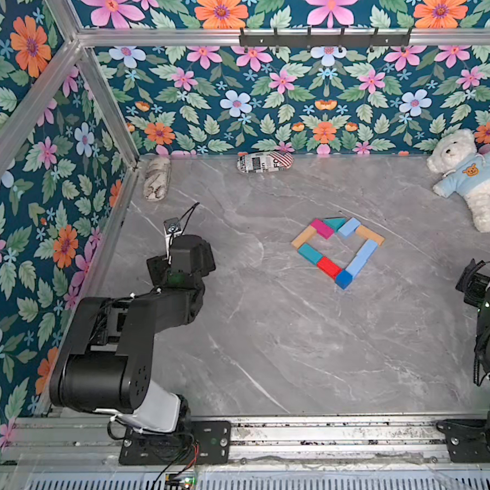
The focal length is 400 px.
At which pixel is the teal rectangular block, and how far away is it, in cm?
(307, 250), 101.7 cm
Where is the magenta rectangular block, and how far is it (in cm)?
(322, 229), 105.0 cm
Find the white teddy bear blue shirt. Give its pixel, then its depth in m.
(470, 171), 1.071 m
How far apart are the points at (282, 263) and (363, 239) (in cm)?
21.8
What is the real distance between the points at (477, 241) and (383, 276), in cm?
27.5
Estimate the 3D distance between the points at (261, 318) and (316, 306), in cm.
13.0
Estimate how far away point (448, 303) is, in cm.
92.7
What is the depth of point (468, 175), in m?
1.072
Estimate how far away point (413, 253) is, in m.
1.019
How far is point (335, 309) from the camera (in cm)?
92.3
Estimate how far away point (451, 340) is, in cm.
87.8
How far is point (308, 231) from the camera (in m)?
1.047
